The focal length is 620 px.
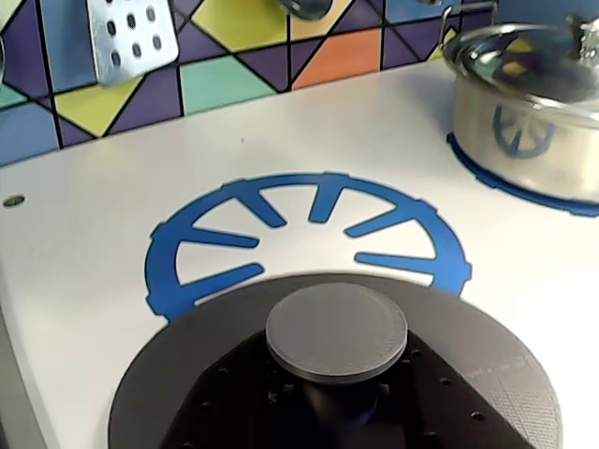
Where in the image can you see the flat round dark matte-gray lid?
(336,373)

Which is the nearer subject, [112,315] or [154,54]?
[112,315]

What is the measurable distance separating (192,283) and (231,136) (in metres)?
0.103

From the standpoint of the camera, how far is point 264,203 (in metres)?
0.211

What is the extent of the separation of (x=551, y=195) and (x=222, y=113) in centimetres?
14.9

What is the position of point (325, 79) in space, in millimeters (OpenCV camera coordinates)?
(2, -71, 305)

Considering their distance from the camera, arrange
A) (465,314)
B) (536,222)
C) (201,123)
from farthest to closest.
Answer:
(201,123) > (536,222) > (465,314)

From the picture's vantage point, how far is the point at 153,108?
0.859 ft

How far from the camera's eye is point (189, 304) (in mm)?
163

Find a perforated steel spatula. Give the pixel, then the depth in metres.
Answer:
[130, 36], 0.222 metres

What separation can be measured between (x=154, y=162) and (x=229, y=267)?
0.080 meters

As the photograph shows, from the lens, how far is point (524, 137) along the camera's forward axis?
20.5 cm

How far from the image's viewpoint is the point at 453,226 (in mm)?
198

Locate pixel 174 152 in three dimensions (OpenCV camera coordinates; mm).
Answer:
(-60, -28, 247)

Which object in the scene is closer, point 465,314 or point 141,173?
point 465,314

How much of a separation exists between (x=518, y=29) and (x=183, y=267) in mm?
170

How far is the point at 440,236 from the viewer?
19.3cm

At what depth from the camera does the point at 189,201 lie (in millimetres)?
212

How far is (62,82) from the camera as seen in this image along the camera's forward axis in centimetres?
23.4
